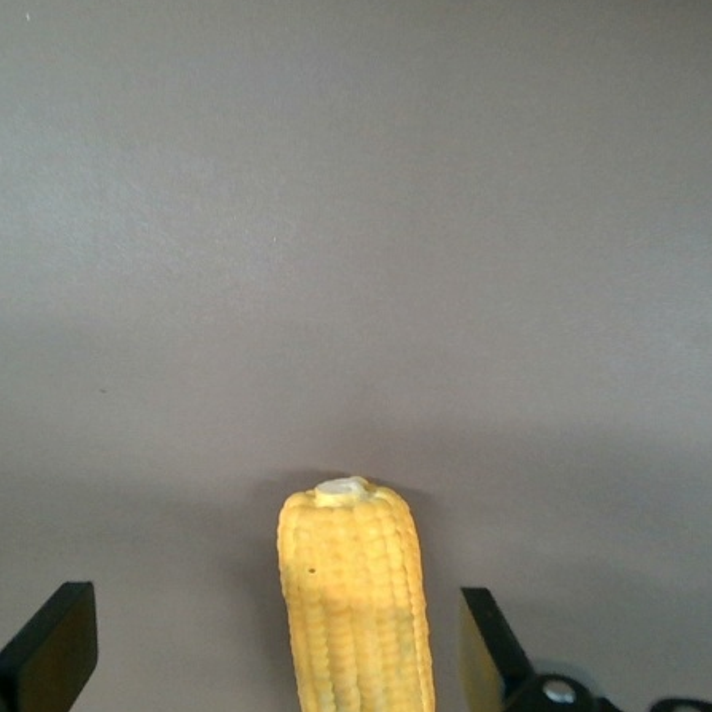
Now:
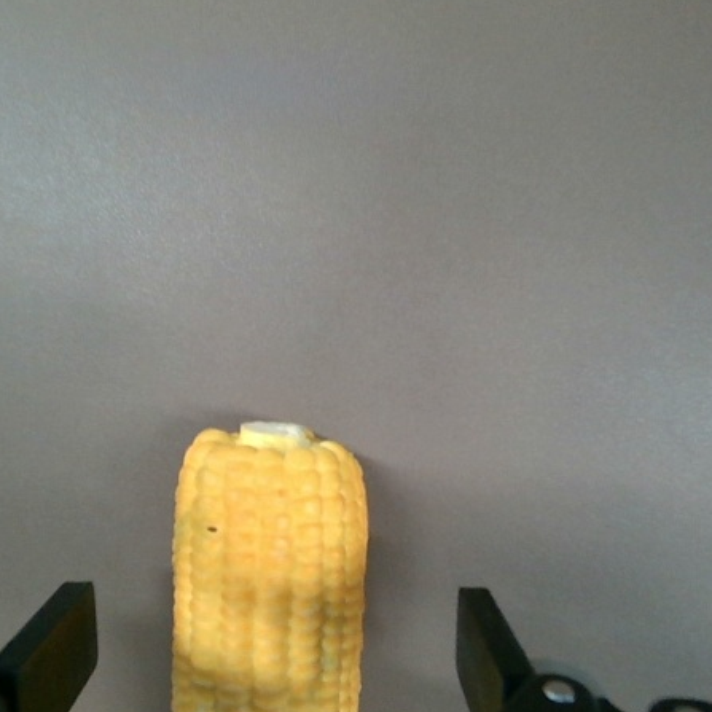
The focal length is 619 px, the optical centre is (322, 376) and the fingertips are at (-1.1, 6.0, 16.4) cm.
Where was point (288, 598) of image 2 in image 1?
[371, 610]
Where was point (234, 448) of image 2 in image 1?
[316, 509]
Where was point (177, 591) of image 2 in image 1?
[291, 616]
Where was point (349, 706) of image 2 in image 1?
[426, 675]
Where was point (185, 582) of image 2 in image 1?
[297, 609]
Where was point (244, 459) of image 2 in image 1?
[326, 518]
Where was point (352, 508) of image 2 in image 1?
[406, 537]
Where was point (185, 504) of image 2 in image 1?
[288, 553]
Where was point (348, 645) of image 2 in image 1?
[418, 634]
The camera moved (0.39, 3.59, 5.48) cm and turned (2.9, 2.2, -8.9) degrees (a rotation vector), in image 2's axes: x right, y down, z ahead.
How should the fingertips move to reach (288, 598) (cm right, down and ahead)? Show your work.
Same point in image 1: (371, 610)
Lens distortion: small
Without the rotation = (371, 610) rotated by (-2.9, -2.2, 8.9) degrees = (308, 649)
Disparity in y = 649 − 598 = 51 px
Pixels from centre = 649 − 376 = 273 px
Depth = (focal length × move down − pixels from centre × move ahead) / disparity = (619 × 3.59 − 273 × 5.48) / 51 = (2222.21 − 1496.04) / 51 = 726.17 / 51 = 14.2 cm
Right of the camera = (x − centre x) × depth / focal length = (288 − 322) × 14.2 / 619 = -0.8 cm
Down from the camera = (y − centre y) × depth / focal length = (598 − 376) × 14.2 / 619 = 5.1 cm
From the fingertips = (right, down, depth) − fingertips = (-0.8, 5.1, 14.2) − (-1.1, 6.0, 16.4) = (0.3, -0.9, -2.2) cm
Between the fingers? maybe
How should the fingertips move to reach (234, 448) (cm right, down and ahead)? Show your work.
Same point in image 1: (316, 509)
Lens distortion: small
Without the rotation = (316, 509) rotated by (-2.9, -2.2, 8.9) degrees = (269, 538)
Disparity in y = 538 − 448 = 90 px
Pixels from centre = 538 − 376 = 162 px
Depth = (focal length × move down − pixels from centre × move ahead) / disparity = (619 × 3.59 − 162 × 5.48) / 90 = (2222.21 − 887.76) / 90 = 1334.45 / 90 = 14.8 cm
Right of the camera = (x − centre x) × depth / focal length = (234 − 322) × 14.8 / 619 = -2.1 cm
Down from the camera = (y − centre y) × depth / focal length = (448 − 376) × 14.8 / 619 = 1.7 cm
From the fingertips = (right, down, depth) − fingertips = (-2.1, 1.7, 14.8) − (-1.1, 6.0, 16.4) = (-1.0, -4.3, -1.6) cm
Between the fingers? no
